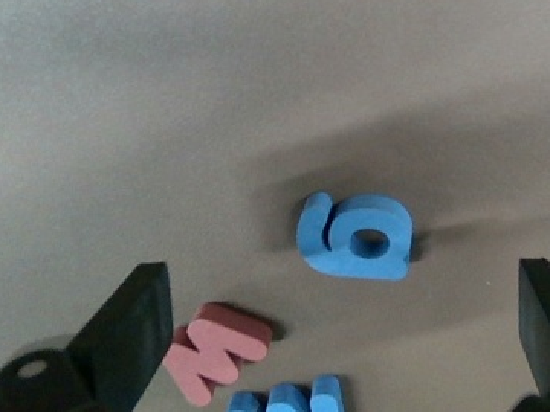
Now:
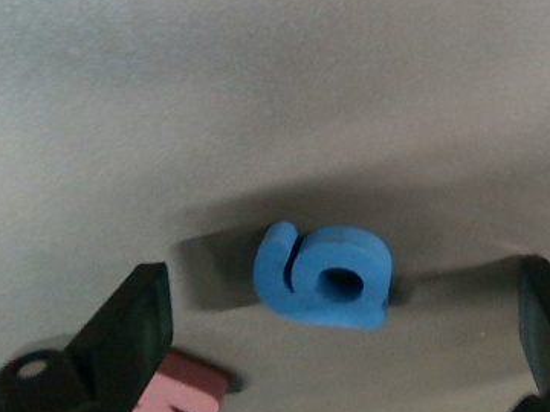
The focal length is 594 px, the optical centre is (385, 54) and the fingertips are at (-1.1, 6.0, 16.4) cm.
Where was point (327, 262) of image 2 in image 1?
[359, 224]
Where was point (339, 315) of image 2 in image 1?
[369, 268]
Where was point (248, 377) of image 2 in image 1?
[290, 325]
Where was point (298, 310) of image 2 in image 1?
[335, 265]
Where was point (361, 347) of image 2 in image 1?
[388, 294]
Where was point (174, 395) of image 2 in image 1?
[229, 341]
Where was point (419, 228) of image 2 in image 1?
[434, 192]
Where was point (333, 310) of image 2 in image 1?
[364, 264]
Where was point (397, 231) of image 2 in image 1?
[416, 195]
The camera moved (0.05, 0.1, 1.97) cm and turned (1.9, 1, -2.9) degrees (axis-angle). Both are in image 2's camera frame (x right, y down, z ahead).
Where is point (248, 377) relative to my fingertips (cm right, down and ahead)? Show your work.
In image 1: (290, 325)
Lens distortion: small
Corrected for the turn = (290, 325) rotated by (-1.9, -1, 2.9) degrees = (263, 345)
Disparity in y = 345 − 377 = -32 px
Pixels from centre = 345 − 54 = 291 px
Depth = (focal length × move down − pixels from centre × move ahead) ÷ disparity = (594 × 0.1 − 291 × 1.97) ÷ (-32) = (59.4 − 573.27) ÷ (-32) = -513.87 ÷ (-32) = 16.1 cm
Right of the camera ≈ -3.8 cm
Down from the camera ≈ 8.9 cm
From the fingertips = (right, down, depth) − fingertips = (-3.8, 8.9, 16.1) − (-1.1, 6.0, 16.4) = (-2.7, 2.9, -0.3) cm
Between the fingers? no
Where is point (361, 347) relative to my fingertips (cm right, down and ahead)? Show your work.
In image 1: (388, 294)
Lens distortion: small
Corrected for the turn = (388, 294) rotated by (-1.9, -1, 2.9) degrees = (365, 317)
Disparity in y = 317 − 347 = -30 px
Pixels from centre = 317 − 54 = 263 px
Depth = (focal length × move down − pixels from centre × move ahead) ÷ disparity = (594 × 0.1 − 263 × 1.97) ÷ (-30) = (59.4 − 518.11) ÷ (-30) = -458.71 ÷ (-30) = 15.3 cm
Right of the camera = (x − centre x) × depth ÷ focal length = (361 − 385) × 15.3 ÷ 594 = -0.6 cm
Down from the camera = (y − centre y) × depth ÷ focal length = (347 − 54) × 15.3 ÷ 594 = 7.5 cm
From the fingertips = (right, down, depth) − fingertips = (-0.6, 7.5, 15.3) − (-1.1, 6.0, 16.4) = (0.5, 1.5, -1.1) cm
Between the fingers? maybe
